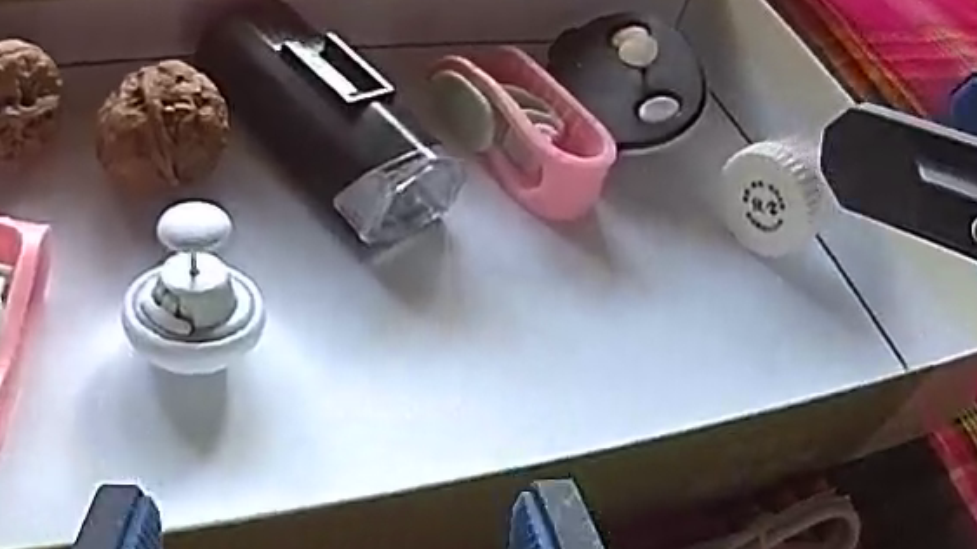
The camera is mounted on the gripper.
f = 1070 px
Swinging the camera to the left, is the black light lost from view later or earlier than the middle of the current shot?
later
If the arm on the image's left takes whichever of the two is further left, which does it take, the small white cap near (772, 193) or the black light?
the black light
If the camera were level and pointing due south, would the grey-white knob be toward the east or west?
east
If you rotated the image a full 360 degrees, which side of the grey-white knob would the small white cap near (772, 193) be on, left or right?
right
